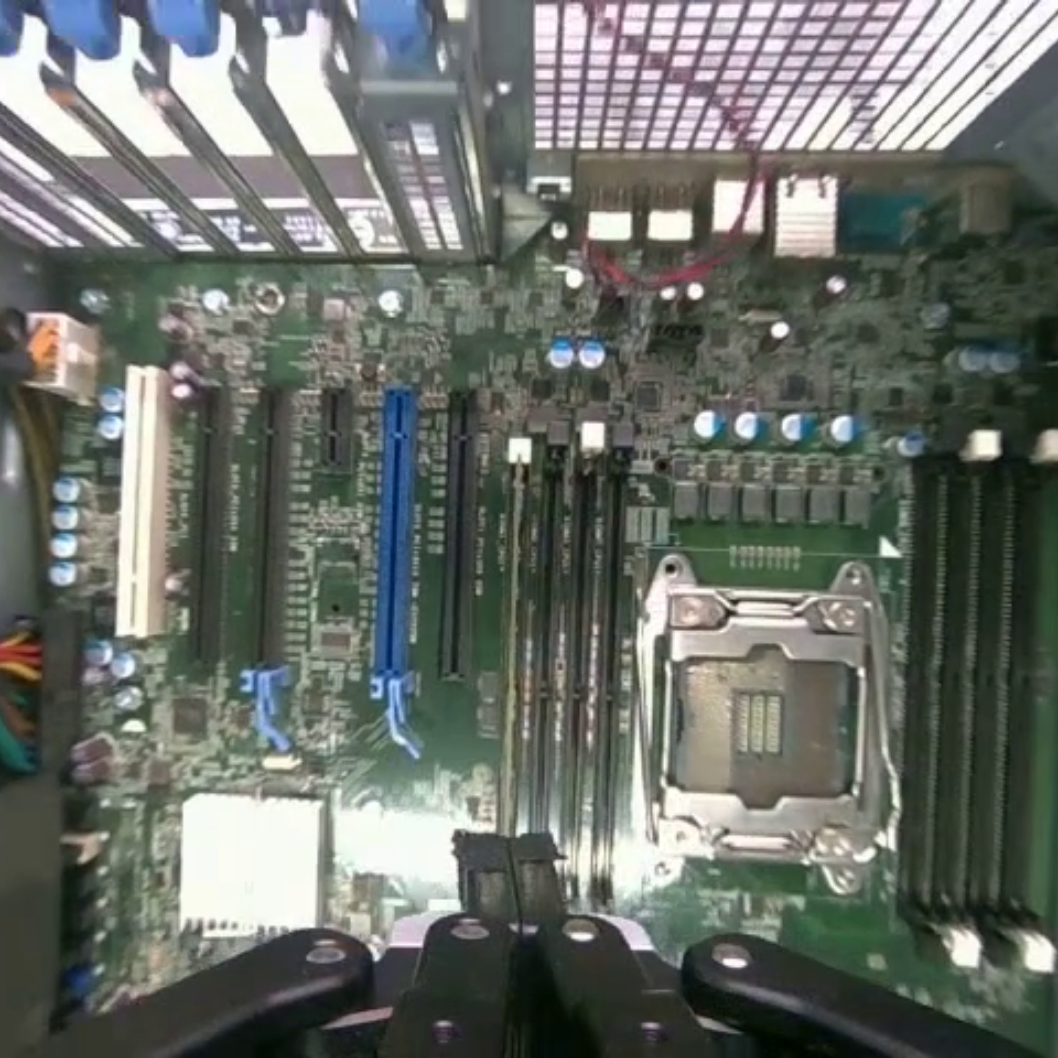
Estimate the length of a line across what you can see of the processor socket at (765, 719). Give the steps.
Physical size ~ 8.4 cm
Edge pixels: (765, 589), (765, 860)
Apparent size = 860 - 589 = 271 px
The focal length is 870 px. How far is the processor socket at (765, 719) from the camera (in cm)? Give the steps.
Distance = focal length * physical size / apparent size = 870 * 8.4 / 271 = 27.0 cm
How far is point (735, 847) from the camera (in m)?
0.27
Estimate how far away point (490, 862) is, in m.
0.13
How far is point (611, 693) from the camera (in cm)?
27.3
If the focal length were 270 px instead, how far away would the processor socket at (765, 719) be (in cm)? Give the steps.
Distance = focal length * physical size / apparent size = 270 * 8.4 / 271 = 8.4 cm
